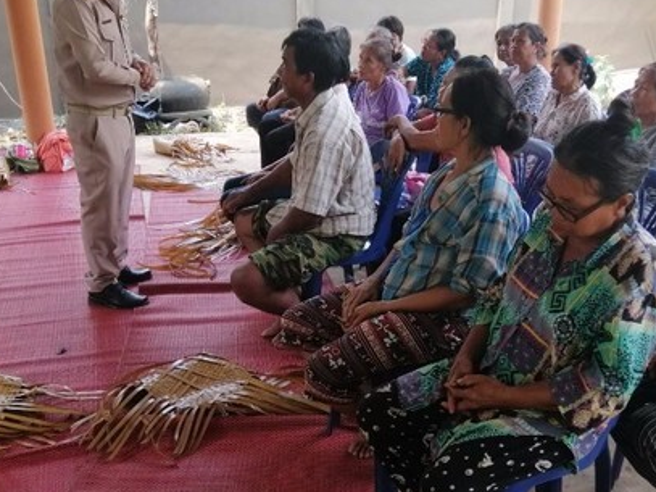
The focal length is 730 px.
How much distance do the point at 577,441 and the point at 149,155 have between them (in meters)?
5.65

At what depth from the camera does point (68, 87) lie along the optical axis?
3.34 meters

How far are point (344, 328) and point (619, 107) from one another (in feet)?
3.59

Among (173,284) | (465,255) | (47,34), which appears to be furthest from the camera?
(47,34)

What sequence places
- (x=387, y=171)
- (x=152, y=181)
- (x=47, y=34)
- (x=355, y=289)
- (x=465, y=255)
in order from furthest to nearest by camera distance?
(x=47, y=34)
(x=152, y=181)
(x=387, y=171)
(x=355, y=289)
(x=465, y=255)

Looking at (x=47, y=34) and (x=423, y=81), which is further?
(x=47, y=34)

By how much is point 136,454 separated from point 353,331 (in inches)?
34.1

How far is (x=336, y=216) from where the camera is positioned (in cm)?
279

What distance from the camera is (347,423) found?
97.5 inches

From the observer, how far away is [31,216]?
4865 millimetres

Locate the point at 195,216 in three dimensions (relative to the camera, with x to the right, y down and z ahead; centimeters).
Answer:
(-85, -19, 485)

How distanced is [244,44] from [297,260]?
21.7 ft

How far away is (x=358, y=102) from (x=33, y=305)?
2154 millimetres

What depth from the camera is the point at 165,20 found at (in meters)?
8.52

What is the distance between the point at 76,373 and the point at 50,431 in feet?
1.41

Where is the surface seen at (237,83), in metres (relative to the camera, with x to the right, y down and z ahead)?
(-1.07, -1.95, 8.99)

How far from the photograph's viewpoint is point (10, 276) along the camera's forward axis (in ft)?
12.9

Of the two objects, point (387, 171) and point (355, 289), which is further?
point (387, 171)

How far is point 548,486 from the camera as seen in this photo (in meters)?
2.08

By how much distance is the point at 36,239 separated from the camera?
444cm

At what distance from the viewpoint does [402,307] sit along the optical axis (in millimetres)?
2092

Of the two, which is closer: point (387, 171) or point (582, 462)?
point (582, 462)

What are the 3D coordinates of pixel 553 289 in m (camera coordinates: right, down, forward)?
(0.51, 0.10, 1.63)
